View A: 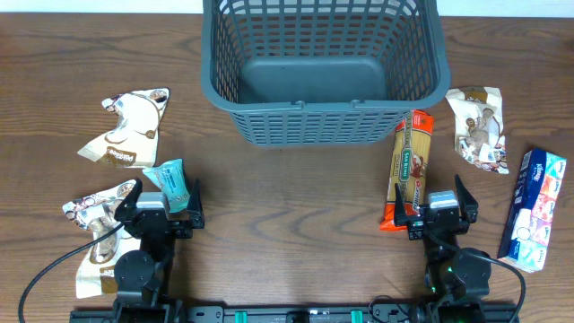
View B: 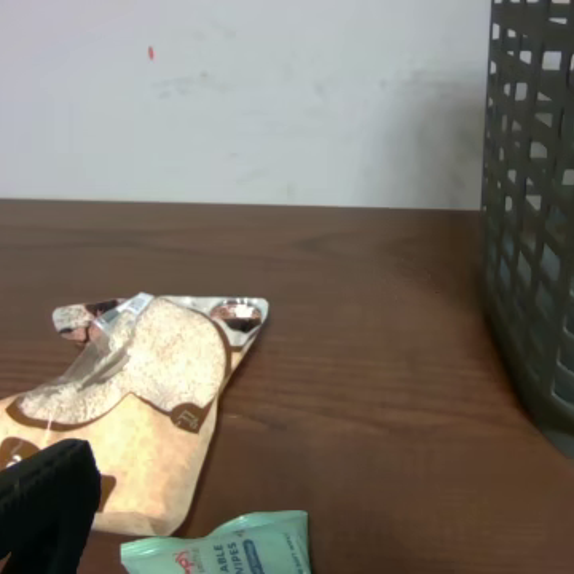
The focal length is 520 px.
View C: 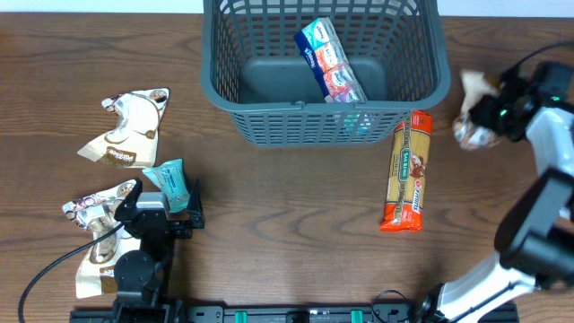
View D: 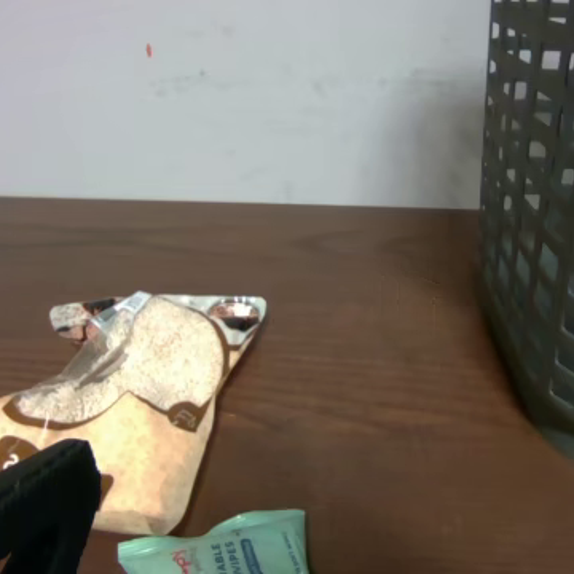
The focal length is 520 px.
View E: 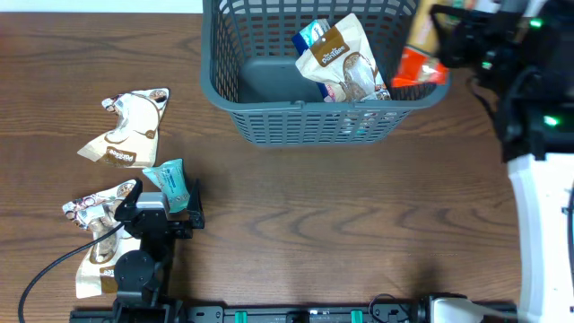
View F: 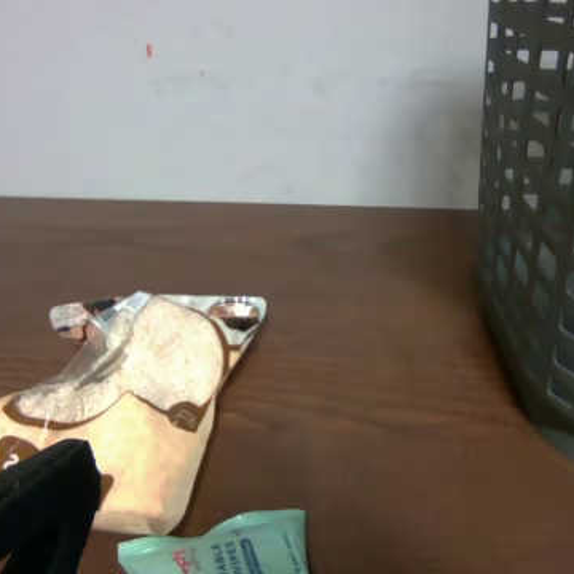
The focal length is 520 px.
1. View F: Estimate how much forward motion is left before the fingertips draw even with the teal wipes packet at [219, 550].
7.9cm
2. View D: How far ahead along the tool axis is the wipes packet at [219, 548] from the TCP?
7.9cm
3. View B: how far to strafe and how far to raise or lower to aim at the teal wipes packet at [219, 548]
5.2cm left and 12.7cm down
